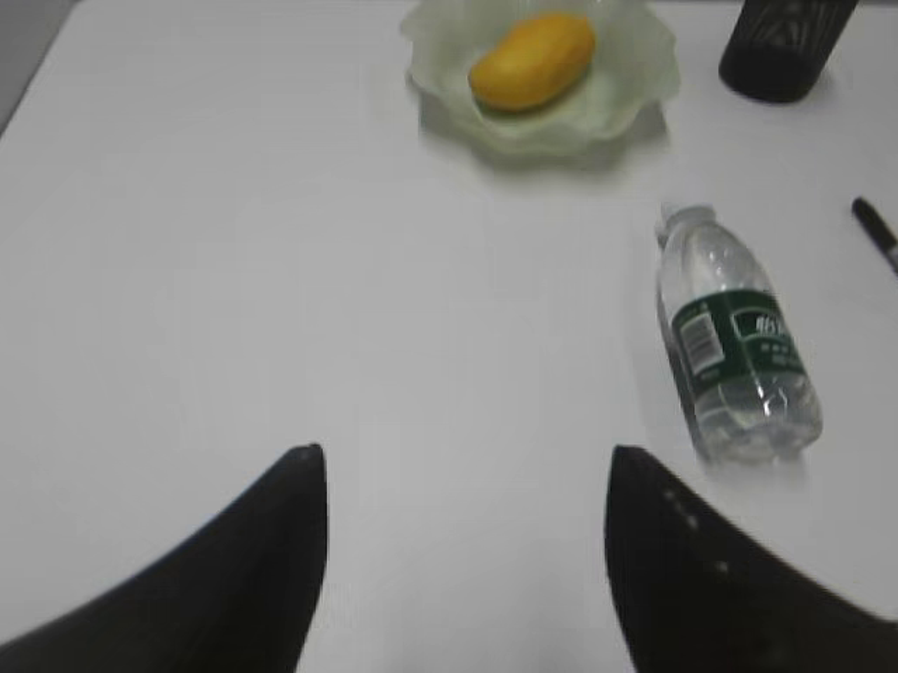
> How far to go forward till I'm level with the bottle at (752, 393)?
The bottle at (752, 393) is 0.206 m ahead.
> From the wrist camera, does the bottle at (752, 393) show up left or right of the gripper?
Right, judging by the image.
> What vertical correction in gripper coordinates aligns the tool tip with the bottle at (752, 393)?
Move 0.088 m down.
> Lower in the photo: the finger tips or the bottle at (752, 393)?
The finger tips are lower in the photo.
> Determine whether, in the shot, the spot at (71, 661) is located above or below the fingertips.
In the shot, the spot at (71, 661) is below the fingertips.
